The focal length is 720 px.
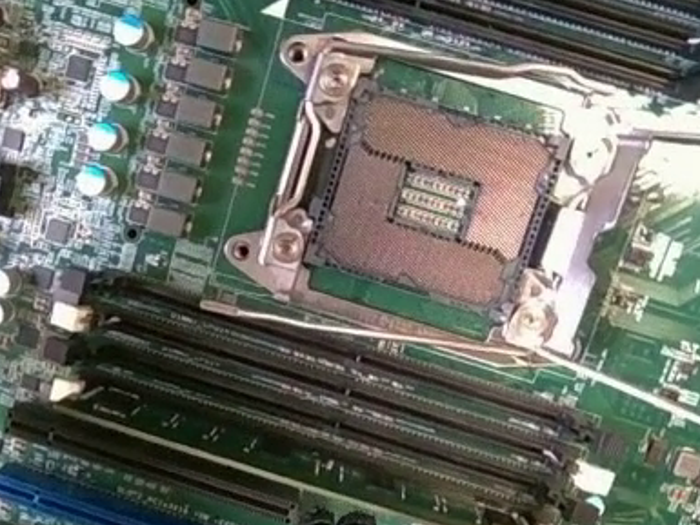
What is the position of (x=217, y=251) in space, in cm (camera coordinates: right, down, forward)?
(-3.8, -0.3, 20.3)

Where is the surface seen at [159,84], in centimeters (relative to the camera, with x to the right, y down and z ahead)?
(-5.3, -4.9, 20.1)

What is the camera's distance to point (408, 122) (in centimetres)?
19.9

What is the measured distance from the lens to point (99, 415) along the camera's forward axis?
0.177m

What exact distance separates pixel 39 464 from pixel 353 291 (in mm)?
111

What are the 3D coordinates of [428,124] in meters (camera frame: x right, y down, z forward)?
(0.020, -0.037, 0.199)

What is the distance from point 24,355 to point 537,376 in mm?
150

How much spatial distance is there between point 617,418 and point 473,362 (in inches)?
1.72

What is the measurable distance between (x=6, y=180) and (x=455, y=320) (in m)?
0.132

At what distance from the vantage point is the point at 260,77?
20.0 cm

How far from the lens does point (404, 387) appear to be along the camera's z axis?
0.203m

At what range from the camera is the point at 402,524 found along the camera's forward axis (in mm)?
208

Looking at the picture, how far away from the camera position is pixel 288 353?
0.665 ft

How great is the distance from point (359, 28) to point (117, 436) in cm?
13.3

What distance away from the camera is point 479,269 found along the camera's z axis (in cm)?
20.1

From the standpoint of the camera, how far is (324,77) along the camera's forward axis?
194 millimetres

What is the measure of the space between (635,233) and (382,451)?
0.091 metres

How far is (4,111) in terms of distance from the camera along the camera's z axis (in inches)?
7.94
